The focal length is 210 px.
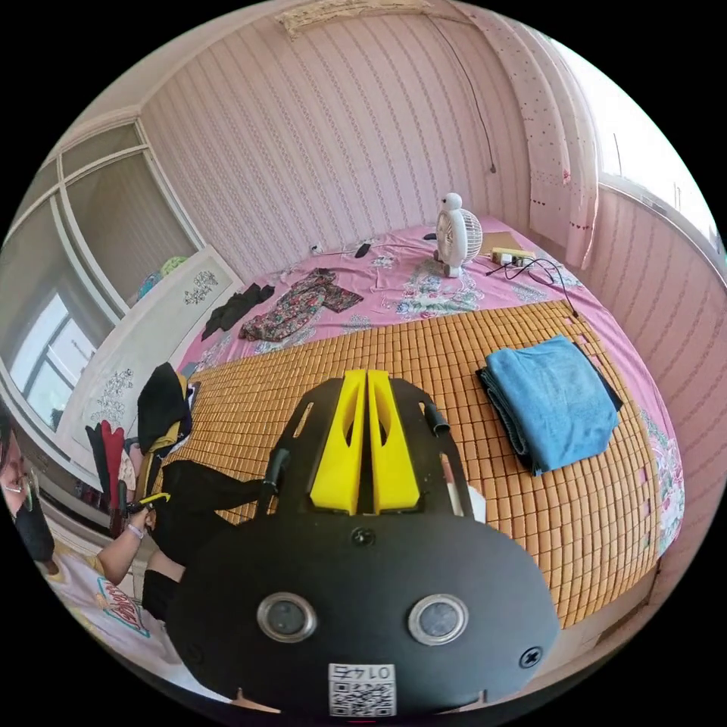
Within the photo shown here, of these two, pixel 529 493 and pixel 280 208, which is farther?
pixel 280 208

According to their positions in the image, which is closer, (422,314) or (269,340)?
(422,314)

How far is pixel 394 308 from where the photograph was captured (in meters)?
0.666

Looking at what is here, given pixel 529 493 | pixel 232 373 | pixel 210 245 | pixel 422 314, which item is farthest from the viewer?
pixel 210 245

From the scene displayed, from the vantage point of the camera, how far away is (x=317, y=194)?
1068 mm

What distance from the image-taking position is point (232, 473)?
0.458 m

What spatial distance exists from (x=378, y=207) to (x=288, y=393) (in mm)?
1268

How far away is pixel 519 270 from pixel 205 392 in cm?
129.9

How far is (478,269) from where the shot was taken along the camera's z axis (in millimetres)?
668

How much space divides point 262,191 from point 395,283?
3.974 feet

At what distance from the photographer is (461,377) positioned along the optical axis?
1.425 feet

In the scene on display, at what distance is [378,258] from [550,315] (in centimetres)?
78.7

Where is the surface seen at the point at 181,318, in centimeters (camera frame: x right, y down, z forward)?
(-117.0, -32.9, 103.5)

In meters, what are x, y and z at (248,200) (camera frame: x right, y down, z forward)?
(-0.801, -1.172, 1.060)

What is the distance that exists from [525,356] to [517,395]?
11.6 cm

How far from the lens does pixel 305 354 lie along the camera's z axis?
0.664 meters

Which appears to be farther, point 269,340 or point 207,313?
point 207,313

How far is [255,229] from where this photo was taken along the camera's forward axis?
1230 millimetres

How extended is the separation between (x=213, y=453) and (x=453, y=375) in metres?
0.699

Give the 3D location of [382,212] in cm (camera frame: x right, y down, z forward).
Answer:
(11.4, -101.4, 114.9)

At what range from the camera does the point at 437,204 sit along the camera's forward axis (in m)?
1.067

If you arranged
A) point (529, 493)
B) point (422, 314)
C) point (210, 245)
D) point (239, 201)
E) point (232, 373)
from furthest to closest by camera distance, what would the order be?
point (210, 245) > point (239, 201) > point (232, 373) > point (422, 314) > point (529, 493)

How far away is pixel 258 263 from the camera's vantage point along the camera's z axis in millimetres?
1415
